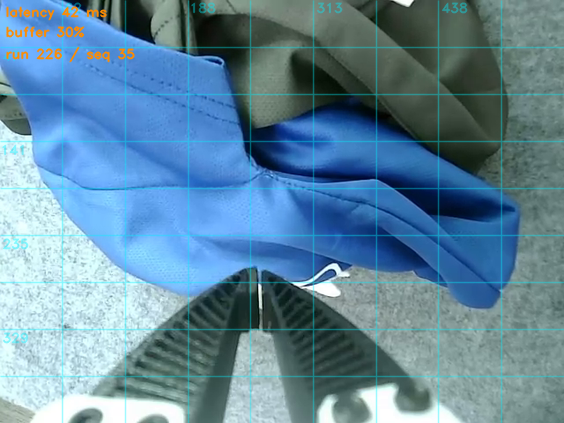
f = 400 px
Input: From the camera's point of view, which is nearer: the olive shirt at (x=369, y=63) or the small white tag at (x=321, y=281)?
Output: the olive shirt
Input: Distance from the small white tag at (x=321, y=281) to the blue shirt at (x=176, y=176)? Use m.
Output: 0.081 metres
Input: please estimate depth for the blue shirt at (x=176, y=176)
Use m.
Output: 0.163 metres
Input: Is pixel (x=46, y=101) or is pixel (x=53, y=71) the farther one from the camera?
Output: pixel (x=46, y=101)
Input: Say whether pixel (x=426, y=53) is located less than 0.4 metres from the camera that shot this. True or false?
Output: true
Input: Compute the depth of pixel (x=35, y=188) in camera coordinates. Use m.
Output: 0.287 metres
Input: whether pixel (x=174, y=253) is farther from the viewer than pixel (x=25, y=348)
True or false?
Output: false
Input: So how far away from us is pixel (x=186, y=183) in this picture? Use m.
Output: 0.164 metres
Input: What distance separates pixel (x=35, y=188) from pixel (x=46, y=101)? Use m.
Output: 0.142 metres
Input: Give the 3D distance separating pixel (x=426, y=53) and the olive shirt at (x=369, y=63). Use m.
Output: 0.045 metres
